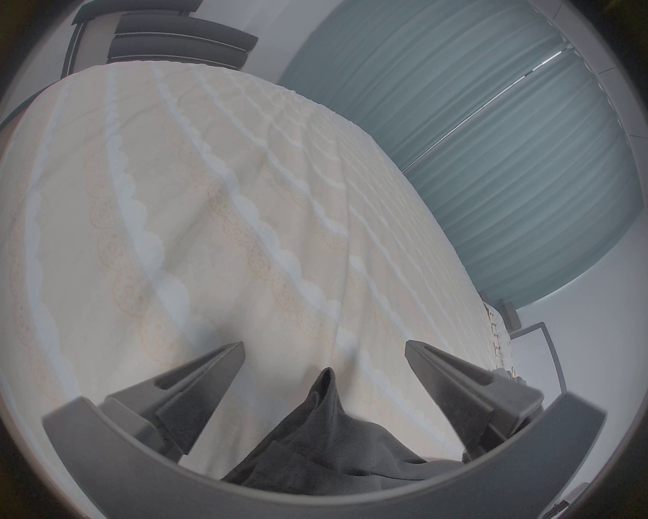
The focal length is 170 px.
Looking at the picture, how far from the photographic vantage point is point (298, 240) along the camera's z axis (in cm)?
14.9

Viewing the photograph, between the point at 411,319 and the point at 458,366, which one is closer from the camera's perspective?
the point at 458,366

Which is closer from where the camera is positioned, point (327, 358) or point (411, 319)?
point (327, 358)

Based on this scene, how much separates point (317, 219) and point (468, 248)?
160.2cm

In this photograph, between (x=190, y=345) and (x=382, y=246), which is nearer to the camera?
(x=190, y=345)

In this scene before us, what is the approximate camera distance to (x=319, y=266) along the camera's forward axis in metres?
0.151

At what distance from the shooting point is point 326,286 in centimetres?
14.4

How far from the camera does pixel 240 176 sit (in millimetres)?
141

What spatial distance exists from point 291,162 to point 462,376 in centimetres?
24.7

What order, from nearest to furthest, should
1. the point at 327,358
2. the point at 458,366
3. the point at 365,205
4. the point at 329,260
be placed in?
1. the point at 458,366
2. the point at 327,358
3. the point at 329,260
4. the point at 365,205

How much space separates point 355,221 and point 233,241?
16.4 centimetres

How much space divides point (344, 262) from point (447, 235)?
4.952 ft

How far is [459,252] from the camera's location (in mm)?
1262

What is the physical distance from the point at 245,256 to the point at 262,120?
0.812 feet

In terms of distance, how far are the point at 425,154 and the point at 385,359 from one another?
1501 millimetres

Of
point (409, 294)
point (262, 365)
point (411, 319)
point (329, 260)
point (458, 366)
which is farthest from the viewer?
point (409, 294)

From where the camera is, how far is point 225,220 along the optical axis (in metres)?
0.114

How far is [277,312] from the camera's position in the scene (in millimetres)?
110

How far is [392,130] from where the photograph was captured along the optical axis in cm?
114.3

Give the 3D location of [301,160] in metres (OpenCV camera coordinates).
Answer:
(-0.029, -0.136, 0.219)

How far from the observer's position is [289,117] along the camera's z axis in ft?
0.962

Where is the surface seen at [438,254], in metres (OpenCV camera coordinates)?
(0.383, -0.018, 0.518)

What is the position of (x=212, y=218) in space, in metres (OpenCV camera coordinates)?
(-0.076, -0.028, 0.108)
